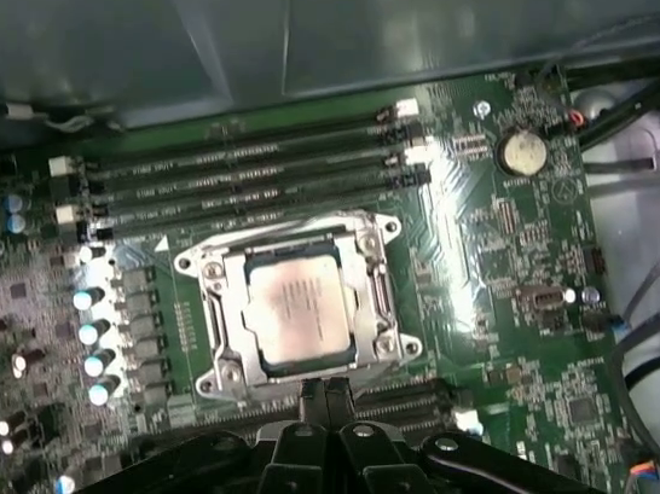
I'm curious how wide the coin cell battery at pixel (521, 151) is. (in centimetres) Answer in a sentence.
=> The coin cell battery at pixel (521, 151) is approximately 2.4 centimetres in width.
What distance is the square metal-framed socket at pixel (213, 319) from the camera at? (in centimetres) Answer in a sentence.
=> From where the picture was taken, the square metal-framed socket at pixel (213, 319) is about 21.3 centimetres away.
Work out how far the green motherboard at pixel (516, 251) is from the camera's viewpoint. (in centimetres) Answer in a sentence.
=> The distance between the lens and the green motherboard at pixel (516, 251) is 22.4 centimetres.
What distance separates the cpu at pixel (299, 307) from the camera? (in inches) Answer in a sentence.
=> The cpu at pixel (299, 307) is at a depth of 8.3 inches.
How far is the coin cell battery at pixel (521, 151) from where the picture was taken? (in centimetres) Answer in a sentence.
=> The coin cell battery at pixel (521, 151) lies at roughly 21.9 centimetres from the camera.
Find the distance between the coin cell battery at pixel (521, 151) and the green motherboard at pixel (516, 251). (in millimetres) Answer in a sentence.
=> As the crow flies, the coin cell battery at pixel (521, 151) to the green motherboard at pixel (516, 251) is 47 millimetres.
